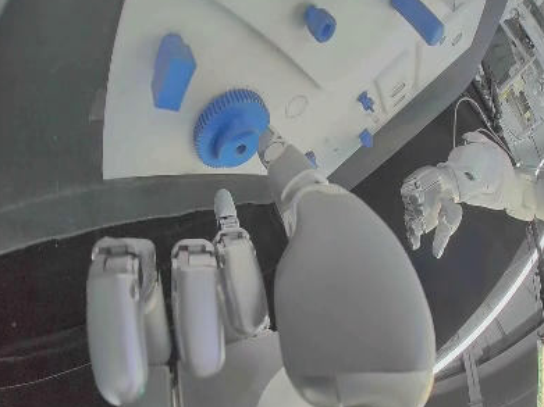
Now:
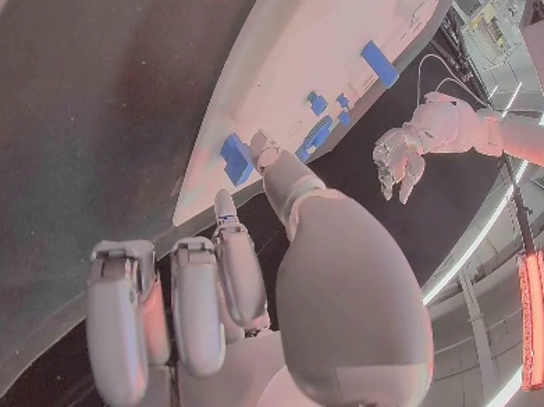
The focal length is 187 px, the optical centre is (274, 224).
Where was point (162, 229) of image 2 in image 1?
[90, 178]
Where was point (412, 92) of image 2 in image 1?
[440, 147]
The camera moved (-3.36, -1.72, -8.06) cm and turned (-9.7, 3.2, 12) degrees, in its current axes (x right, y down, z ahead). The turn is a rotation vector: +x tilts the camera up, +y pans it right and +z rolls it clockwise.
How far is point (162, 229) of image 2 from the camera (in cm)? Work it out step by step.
Match in image 1: (90, 178)
Lens distortion: too large to triangulate
Estimated depth ~ 16.5 cm
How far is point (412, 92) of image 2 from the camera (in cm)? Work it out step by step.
Match in image 1: (440, 147)
Lens distortion: too large to triangulate
Estimated depth ~ 67.6 cm
